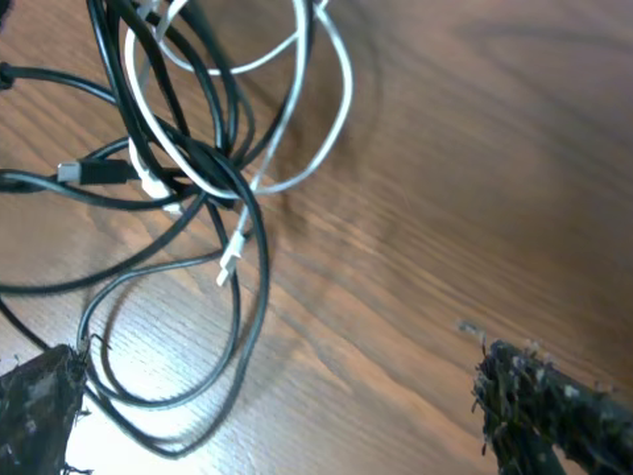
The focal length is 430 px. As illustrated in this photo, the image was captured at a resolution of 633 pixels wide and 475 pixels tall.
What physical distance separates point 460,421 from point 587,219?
14.7 centimetres

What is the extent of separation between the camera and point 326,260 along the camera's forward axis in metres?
0.276

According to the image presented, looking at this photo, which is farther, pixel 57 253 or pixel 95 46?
pixel 95 46

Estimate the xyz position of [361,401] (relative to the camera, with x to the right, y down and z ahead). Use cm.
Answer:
(2.7, 10.0, 26.4)

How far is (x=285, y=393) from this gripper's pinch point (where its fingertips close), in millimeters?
180

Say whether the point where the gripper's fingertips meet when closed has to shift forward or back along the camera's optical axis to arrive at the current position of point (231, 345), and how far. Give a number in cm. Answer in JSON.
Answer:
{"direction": "forward", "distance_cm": 17.1}

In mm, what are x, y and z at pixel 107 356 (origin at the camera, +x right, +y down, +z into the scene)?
(-135, 77, 263)

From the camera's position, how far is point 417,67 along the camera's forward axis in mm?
296

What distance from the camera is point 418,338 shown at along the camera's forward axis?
27.0 cm

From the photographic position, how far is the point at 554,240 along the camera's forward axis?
0.281 metres

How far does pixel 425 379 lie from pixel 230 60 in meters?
0.246

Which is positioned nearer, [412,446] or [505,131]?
[412,446]

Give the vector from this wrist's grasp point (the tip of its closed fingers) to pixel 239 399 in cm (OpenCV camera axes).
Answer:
(-3.8, 6.6, 16.7)

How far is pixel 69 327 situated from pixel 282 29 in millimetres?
250

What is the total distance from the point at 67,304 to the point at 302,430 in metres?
0.172

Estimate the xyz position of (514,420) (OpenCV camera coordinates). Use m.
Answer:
(0.038, 0.035, 0.086)

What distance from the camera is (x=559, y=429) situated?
0.237 ft

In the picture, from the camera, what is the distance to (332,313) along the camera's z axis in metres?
0.271

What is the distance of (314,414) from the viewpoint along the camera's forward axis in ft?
0.859

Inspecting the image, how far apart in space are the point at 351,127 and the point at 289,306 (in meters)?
0.125

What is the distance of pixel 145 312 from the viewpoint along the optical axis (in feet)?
0.880

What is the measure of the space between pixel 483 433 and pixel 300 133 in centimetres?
21.6

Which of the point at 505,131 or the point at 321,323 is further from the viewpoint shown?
the point at 505,131

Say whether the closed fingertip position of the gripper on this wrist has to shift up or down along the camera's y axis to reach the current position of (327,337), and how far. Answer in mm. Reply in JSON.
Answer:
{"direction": "down", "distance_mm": 28}

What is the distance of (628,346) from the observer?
0.272m
